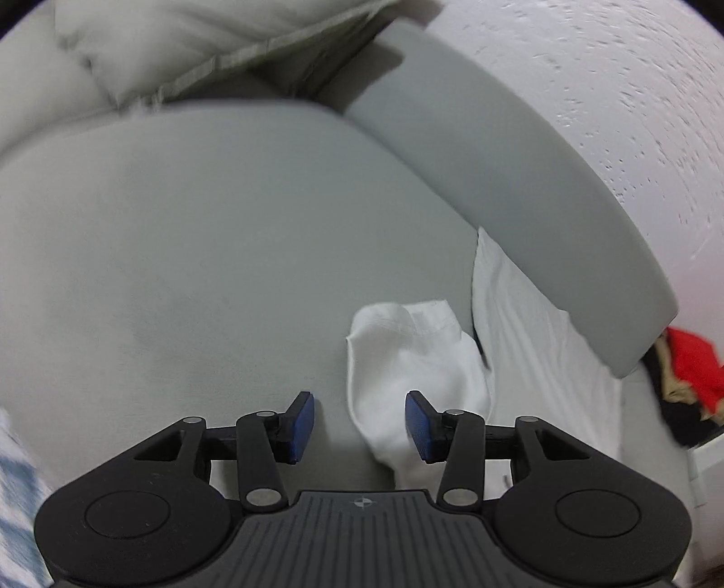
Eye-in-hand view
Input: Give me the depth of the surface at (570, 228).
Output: Looks like 50.9 cm.
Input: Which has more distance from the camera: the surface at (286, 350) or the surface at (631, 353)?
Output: That would be the surface at (631, 353).
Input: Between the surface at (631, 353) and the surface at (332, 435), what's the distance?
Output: Around 67.3 cm, point to point.
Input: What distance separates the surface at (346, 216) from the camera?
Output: It's roughly 32.1 cm from the lens.
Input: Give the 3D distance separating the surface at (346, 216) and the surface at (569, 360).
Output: Roughly 38.4 cm.
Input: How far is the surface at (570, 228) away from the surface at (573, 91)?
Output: It comes to 32.3 cm.
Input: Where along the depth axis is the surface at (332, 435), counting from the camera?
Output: 17.9 cm, roughly.
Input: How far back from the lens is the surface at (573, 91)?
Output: I'd say 47.7 cm.
